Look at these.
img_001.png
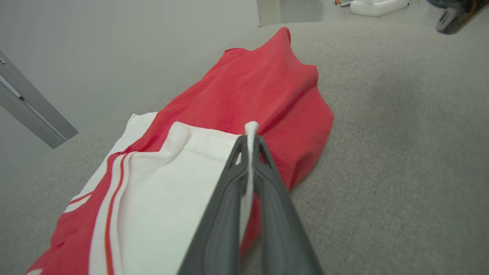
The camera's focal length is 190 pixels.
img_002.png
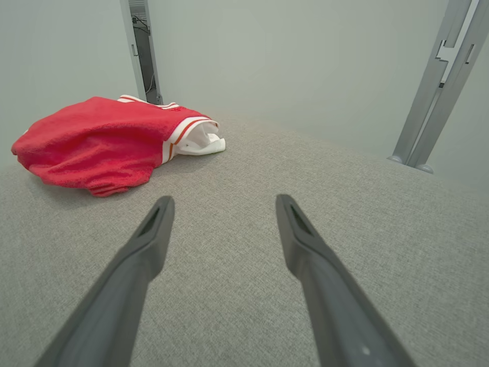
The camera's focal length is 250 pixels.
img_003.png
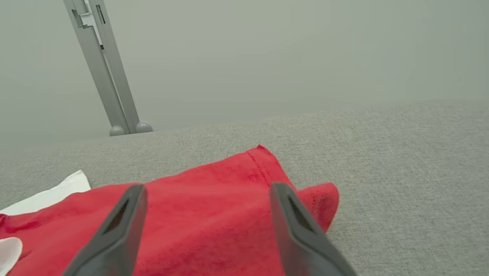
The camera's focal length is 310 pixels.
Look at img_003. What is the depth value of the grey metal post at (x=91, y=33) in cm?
Roughly 62.2 centimetres
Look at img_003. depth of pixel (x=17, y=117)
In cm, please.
Roughly 69.1 centimetres
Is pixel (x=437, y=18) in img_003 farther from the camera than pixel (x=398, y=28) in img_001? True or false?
True
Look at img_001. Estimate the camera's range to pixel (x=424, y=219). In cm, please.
Roughly 11.7 centimetres
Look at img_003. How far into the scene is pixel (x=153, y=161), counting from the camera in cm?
Roughly 32.2 centimetres
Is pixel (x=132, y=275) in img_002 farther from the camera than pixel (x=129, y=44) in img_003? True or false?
False
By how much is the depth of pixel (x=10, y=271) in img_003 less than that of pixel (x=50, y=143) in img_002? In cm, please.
8.9 centimetres
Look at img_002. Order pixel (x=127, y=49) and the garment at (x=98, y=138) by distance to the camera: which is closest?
The garment at (x=98, y=138)
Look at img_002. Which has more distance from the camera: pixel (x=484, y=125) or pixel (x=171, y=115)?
Pixel (x=484, y=125)
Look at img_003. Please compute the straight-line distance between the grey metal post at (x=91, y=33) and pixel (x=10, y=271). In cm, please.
Roughly 57.0 centimetres
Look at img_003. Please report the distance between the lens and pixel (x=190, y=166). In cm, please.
Roughly 30.7 centimetres
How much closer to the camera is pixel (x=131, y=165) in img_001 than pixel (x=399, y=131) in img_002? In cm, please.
49.7 centimetres
